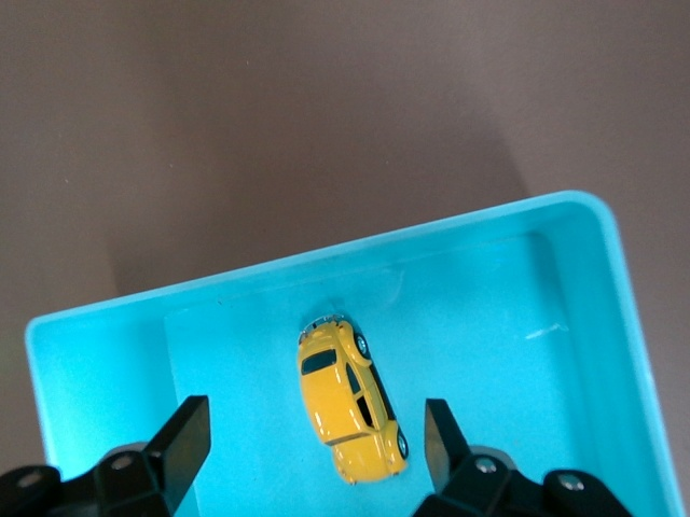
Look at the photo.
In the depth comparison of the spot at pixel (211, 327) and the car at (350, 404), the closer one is the car at (350, 404).
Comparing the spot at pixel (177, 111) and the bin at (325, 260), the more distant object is the spot at pixel (177, 111).
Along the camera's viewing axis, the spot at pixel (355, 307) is 286 mm out.
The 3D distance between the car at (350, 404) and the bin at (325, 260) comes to 93 mm.
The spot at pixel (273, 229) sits 308 mm from the camera.
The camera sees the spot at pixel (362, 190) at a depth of 282 mm.
